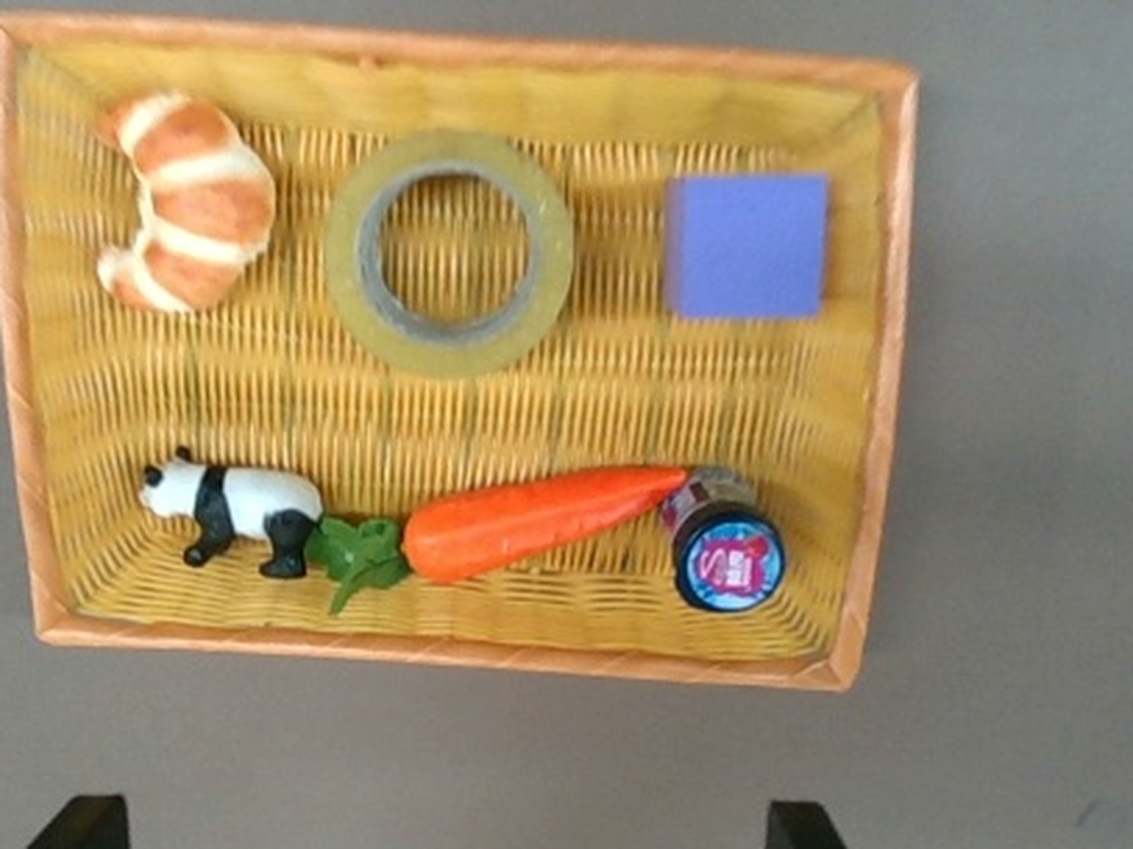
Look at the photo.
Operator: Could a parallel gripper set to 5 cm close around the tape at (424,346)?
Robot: Nope.
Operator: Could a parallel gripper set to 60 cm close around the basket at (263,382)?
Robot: Yep.
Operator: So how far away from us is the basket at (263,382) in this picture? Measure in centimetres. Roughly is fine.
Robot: 54
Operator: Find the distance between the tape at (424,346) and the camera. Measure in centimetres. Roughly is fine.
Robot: 49
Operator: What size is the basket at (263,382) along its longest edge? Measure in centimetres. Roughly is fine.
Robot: 40
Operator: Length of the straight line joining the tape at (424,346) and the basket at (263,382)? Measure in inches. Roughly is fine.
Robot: 4
